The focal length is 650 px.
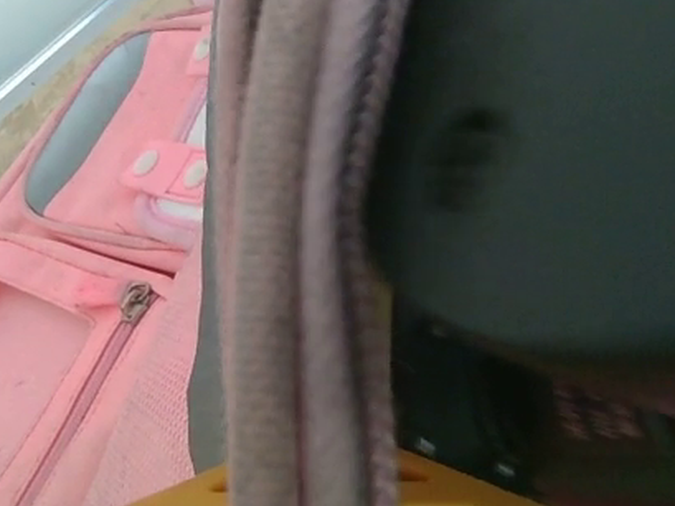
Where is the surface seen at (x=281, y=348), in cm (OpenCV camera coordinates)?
(-0.5, 0.8, 5.4)

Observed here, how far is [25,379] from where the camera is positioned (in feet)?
0.763

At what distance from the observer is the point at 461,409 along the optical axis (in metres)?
0.083

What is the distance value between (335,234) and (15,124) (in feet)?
1.423

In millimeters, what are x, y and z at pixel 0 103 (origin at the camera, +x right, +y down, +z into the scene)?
(-229, -102, 427)

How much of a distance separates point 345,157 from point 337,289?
0.011 meters

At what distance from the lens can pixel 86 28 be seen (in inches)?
17.73

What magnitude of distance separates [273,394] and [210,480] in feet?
0.105

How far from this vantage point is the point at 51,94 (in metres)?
0.428

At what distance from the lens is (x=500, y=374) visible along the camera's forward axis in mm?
82

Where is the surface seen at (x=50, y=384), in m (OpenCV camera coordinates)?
(-0.104, 0.048, 0.230)

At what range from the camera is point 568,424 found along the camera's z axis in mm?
79

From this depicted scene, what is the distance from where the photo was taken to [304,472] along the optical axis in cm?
5.5

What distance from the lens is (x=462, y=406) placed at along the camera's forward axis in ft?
0.272

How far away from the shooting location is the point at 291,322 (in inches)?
2.14
